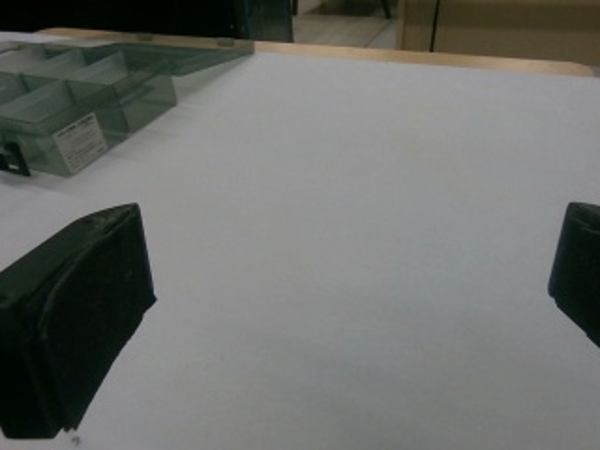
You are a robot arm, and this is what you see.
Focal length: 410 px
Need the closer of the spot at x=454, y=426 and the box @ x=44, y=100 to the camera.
the spot at x=454, y=426
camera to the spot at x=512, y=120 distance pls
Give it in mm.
289 millimeters
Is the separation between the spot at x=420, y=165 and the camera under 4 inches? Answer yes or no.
no
